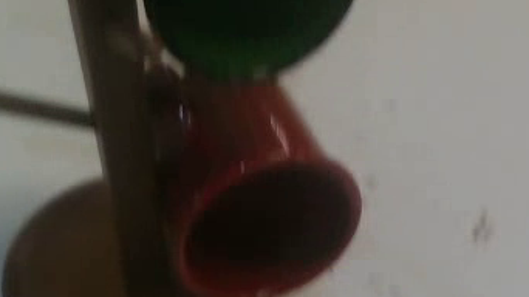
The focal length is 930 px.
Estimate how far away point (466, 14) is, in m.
0.722
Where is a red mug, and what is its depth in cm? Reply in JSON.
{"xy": [262, 214], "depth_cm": 53.3}
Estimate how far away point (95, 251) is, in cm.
53.9
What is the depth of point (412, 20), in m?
0.709
